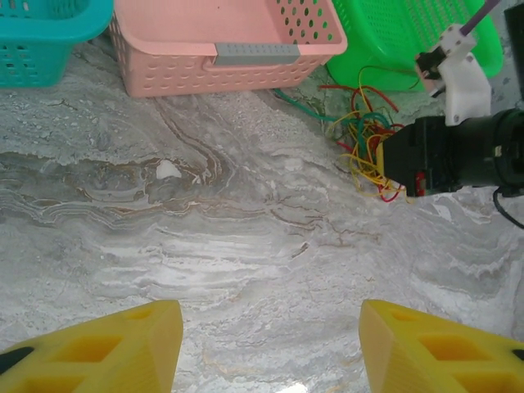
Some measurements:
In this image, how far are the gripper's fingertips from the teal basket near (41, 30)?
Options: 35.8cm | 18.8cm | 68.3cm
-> 18.8cm
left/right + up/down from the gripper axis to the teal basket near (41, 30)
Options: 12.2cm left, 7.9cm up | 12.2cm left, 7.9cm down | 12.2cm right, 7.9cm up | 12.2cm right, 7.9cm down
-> 12.2cm left, 7.9cm up
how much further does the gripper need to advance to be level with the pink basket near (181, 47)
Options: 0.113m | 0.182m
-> 0.182m
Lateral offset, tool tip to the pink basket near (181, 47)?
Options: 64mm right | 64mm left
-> 64mm left
